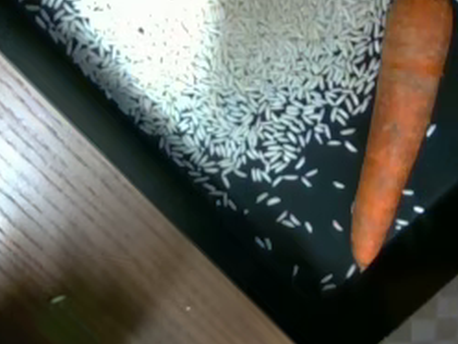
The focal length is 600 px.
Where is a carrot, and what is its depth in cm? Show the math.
Pixel: (420, 28)
Opposite edges: (372, 122), (426, 133)
Span in the image = √((426 − 372)² + (133 − 122)²) = 55 px
Physical span ≈ 2.4 cm
Depth = focal length × physical span ÷ span in the image = 600 × 2.4 ÷ 55 = 26.2 cm
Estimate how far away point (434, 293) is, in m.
0.27
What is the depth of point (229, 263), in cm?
26.3
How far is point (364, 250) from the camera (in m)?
0.28
